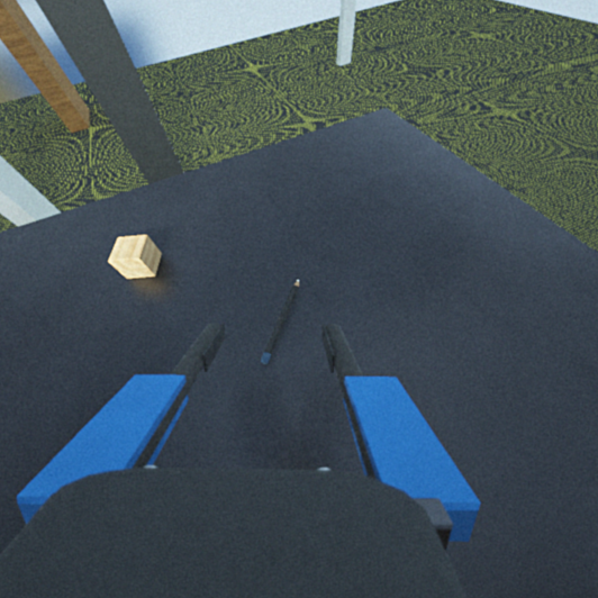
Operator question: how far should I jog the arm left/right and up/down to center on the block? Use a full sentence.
Aiming the tool tip at the block without moving forward requires 5.9 inches to the left and 1.2 inches up.
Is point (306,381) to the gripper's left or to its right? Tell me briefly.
Point (306,381) lies to the gripper's right.
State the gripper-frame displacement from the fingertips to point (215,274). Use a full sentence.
In the end effector's own frame, reaching point (215,274) takes a move of 2.9 inches to the left, 0.3 inches up and 5.0 inches forward.
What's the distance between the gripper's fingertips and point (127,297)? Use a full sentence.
Distance from the claw tips to point (127,297) is estimated at 8.0 inches.
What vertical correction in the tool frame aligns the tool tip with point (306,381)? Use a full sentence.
In the wrist view, the vertical jog that puts the tool tip in line with point (306,381) is 2.5 inches down.
